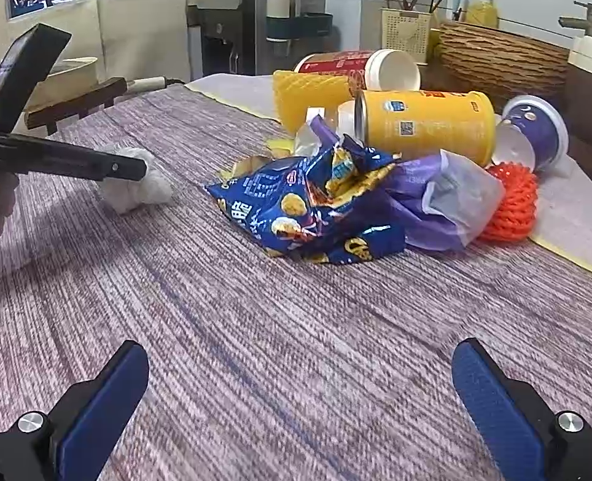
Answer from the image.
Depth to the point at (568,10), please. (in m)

~0.705 meters

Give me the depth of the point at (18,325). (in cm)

~20.4 centimeters

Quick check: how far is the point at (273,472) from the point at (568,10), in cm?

~121.1 centimeters

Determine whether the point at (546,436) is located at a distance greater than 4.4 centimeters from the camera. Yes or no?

yes

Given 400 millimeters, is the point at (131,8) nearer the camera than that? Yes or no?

no

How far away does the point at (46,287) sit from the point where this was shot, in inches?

~9.3 inches

